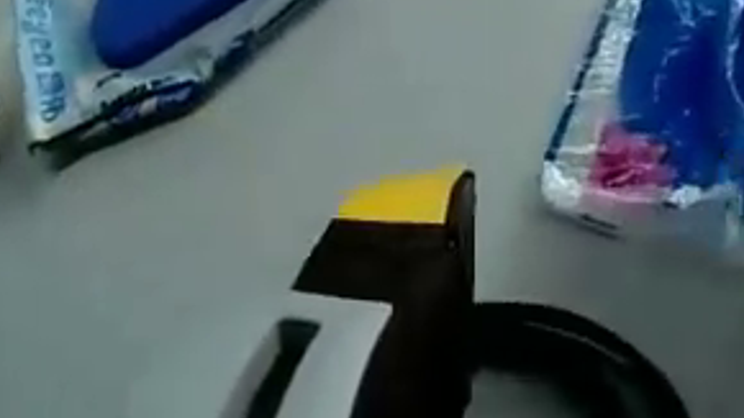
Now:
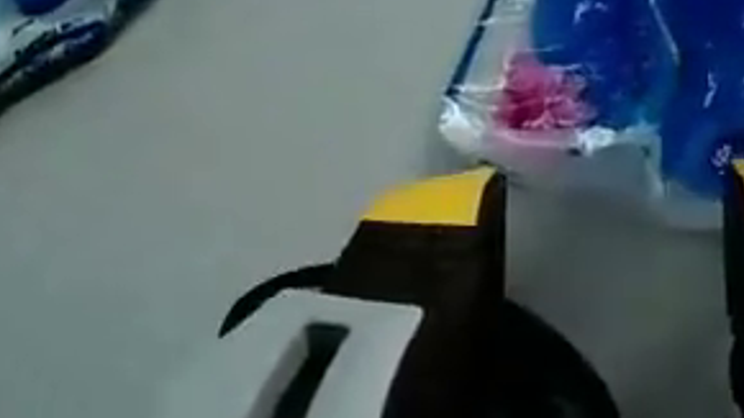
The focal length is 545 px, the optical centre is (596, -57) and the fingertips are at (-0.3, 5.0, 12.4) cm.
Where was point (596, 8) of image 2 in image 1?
[673, 81]
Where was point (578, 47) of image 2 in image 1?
[658, 116]
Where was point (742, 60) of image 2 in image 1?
out of view
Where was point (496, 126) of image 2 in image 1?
[591, 185]
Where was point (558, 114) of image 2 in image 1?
[645, 173]
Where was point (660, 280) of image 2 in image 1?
[736, 314]
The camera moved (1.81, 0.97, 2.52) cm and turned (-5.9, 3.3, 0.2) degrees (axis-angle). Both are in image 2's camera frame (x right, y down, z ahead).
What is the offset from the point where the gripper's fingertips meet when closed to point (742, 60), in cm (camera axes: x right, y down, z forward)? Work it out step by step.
Match in image 1: out of view, so can't triangulate
Depth by eye: about 17.3 cm
Right of the camera: about 4.8 cm
Down from the camera: about 3.9 cm
From the fingertips = (right, down, depth) - fingertips = (4.8, 3.9, 17.3) - (-0.3, 5.0, 12.4) = (5.1, -1.1, 4.9) cm
Is that point where the fingertips would close? no
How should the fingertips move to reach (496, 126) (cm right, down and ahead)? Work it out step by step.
Match in image 1: (591, 185)
Lens distortion: too large to triangulate
Depth by eye: about 15.1 cm
Right of the camera: about -2.9 cm
Down from the camera: about 5.3 cm
From the fingertips = (right, down, depth) - fingertips = (-2.9, 5.3, 15.1) - (-0.3, 5.0, 12.4) = (-2.6, 0.3, 2.7) cm
Is that point where the fingertips would close? no
